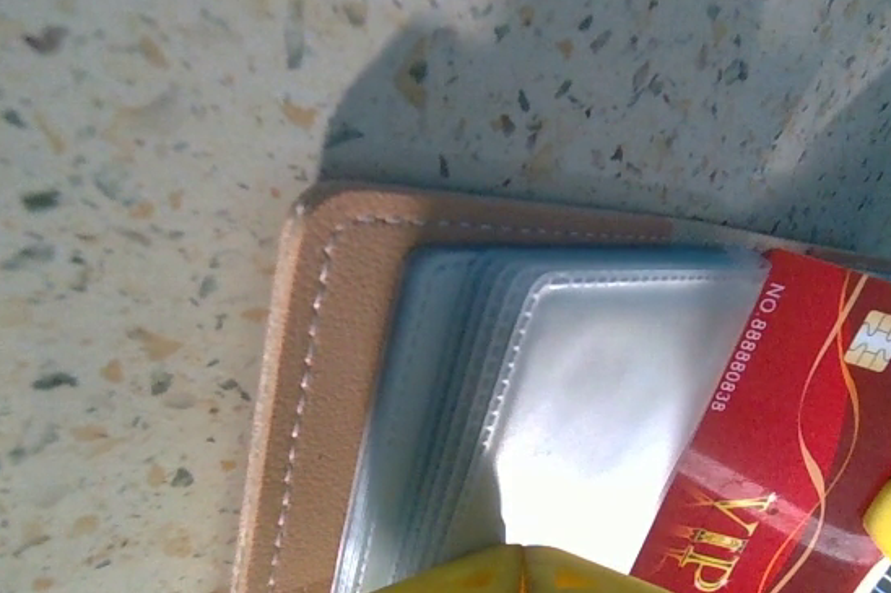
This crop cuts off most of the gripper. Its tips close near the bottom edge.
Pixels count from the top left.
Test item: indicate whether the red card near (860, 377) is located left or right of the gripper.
Right
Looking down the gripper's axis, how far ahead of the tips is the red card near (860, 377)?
Around 36 mm
